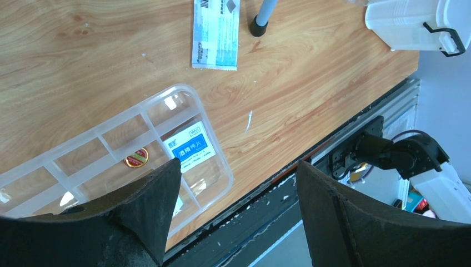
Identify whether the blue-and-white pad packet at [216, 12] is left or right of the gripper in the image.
Left.
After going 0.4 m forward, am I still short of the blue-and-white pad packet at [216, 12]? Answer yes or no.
No.
